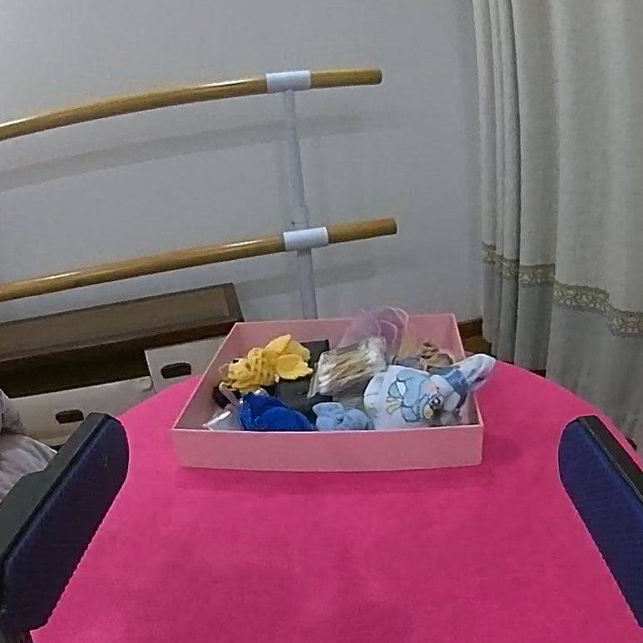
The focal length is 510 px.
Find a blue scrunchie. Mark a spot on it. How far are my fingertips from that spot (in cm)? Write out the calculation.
Where the fingertips would meet: at (343, 414), depth ≈ 12.9 cm
Blue scrunchie: at (260, 414), depth ≈ 48.1 cm
Ahead = object depth - fingertip depth = 48.1 - 12.9 = 35.2 cm
Right of the fingertips ≈ -7.7 cm
Down from the fingertips ≈ 10.1 cm
Straight-line distance = √(ahead² + right² + down²) = √(35.2² + (-7.7)² + 10.1²) = 37.4 cm
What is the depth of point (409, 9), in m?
1.735
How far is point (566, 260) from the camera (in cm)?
147.3
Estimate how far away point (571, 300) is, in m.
1.505
